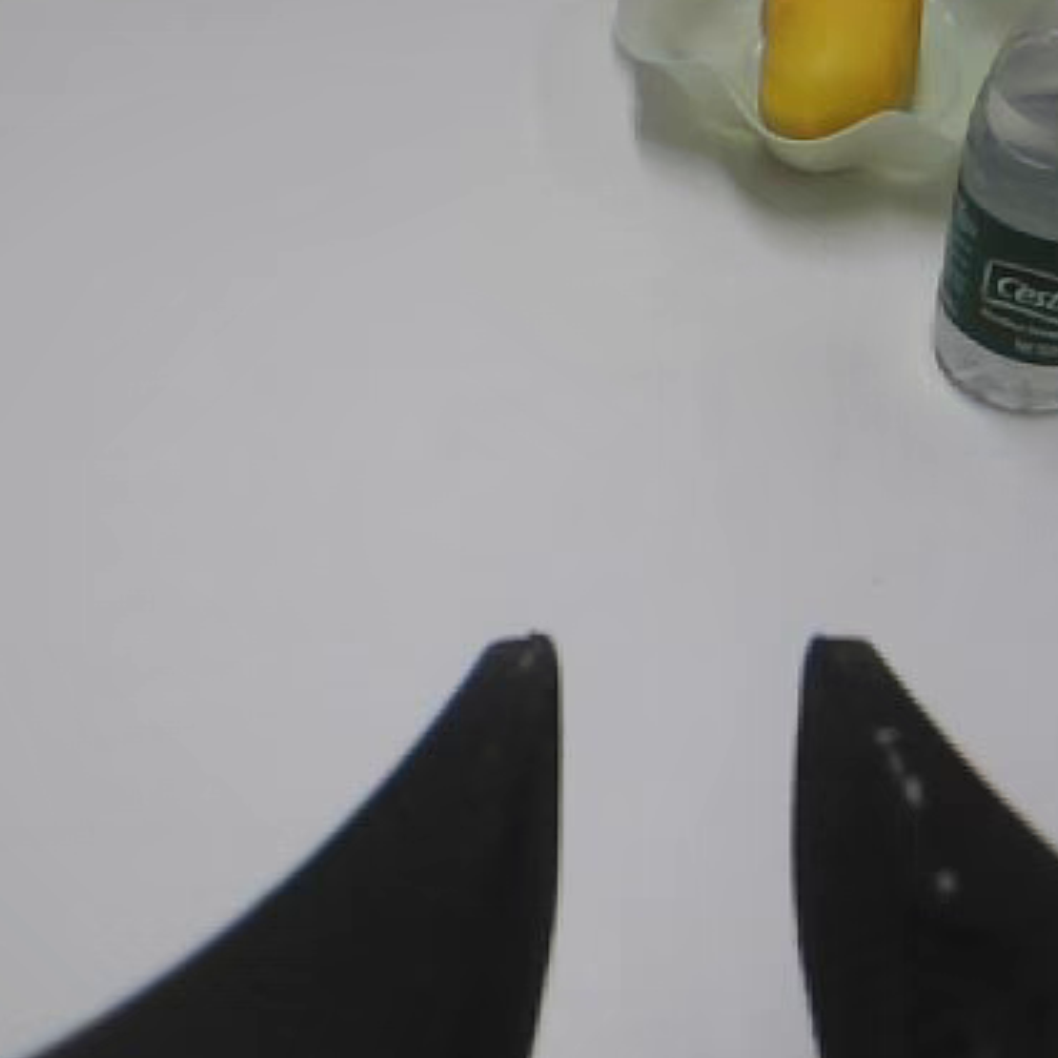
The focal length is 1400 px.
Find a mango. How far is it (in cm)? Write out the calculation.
Position in the image: (844, 7)
Edge pixels: (764, 31), (919, 31)
Span in pixels = 919 - 764 = 155 px
Actual span ≈ 5.8 cm
Depth = focal length * actual span / span in pixels = 1400 * 5.8 / 155 = 52.4 cm
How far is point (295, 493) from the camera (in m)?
0.43
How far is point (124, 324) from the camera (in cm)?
48.5
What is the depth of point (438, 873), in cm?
8.1
